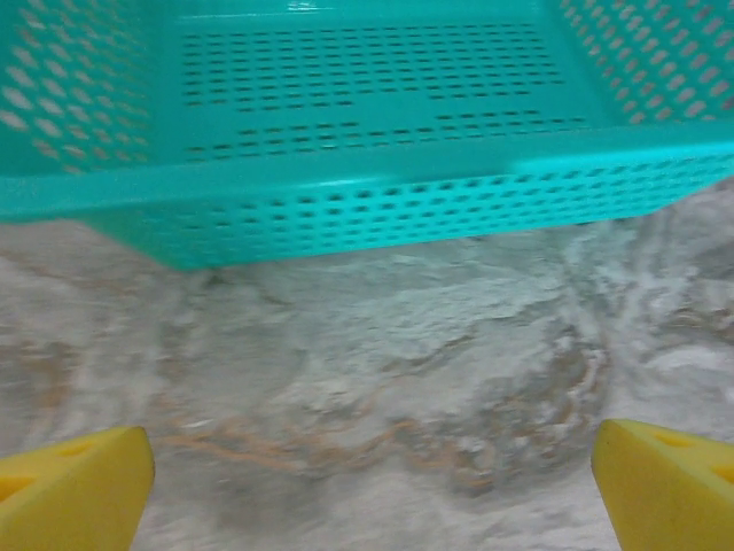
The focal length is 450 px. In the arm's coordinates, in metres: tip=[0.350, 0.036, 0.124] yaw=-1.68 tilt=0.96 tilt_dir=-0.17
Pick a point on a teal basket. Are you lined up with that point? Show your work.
Teal basket: pixel (215, 132)
Spot straight below the gripper: (353, 487)
Error right in the picture ≈ -0.082 m
Error up in the picture ≈ 0.186 m
Picture right, in the arm's axes = (cos(yaw), sin(yaw)) = (cos(-1.68), sin(-1.68)) = (-0.109, -0.994)
Picture up, in the arm's axes = (-sin(yaw), cos(yaw)) = (0.994, -0.109)
Move = error right * picture right + error up * picture up = -0.082 * (-0.109, -0.994) + 0.186 * (0.994, -0.109) = (0.194, 0.061) m
Target = tip + move = (0.350, 0.036) + (0.194, 0.061) = (0.544, 0.097) m
Length of the move = sqrt(0.194^2 + 0.061^2) = 0.203 m
Lined up (within 0.02 m)? 0.203 >= 0.02, so no
